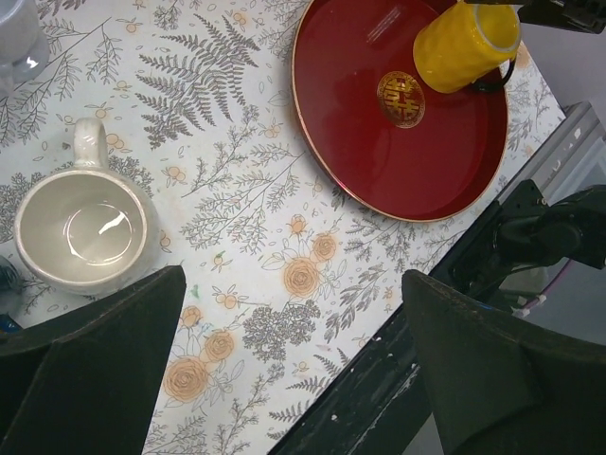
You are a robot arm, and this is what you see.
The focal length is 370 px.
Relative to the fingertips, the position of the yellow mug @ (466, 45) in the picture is higher.
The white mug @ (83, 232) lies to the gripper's left.
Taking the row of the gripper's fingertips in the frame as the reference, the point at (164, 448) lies below it.
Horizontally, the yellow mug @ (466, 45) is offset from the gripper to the right.
